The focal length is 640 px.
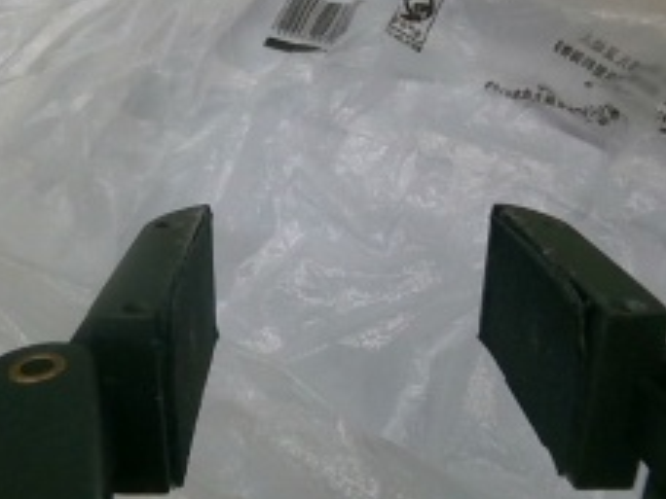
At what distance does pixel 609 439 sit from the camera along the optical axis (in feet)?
0.26

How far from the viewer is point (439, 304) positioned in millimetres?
171

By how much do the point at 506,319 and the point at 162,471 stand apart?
5.6cm

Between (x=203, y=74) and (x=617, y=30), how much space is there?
0.14 meters

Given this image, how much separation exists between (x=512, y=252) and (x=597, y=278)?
0.02m

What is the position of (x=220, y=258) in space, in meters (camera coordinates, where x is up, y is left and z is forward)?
(-0.003, 0.034, 0.191)

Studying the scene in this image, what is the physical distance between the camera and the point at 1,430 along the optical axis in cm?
6.0

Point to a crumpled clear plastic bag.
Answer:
(395, 106)

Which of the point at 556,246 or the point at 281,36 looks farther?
the point at 281,36

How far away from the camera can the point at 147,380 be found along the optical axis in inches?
2.89

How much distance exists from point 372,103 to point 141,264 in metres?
0.13

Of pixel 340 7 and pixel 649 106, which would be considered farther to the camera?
pixel 340 7

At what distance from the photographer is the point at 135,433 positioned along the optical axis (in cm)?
7.5

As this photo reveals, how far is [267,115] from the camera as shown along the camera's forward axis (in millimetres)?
211

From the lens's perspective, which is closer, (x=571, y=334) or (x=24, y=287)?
(x=571, y=334)

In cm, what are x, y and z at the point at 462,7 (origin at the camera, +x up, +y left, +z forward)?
(7.5, -4.0, 19.6)

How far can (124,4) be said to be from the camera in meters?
0.25

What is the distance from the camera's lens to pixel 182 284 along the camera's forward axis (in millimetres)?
85
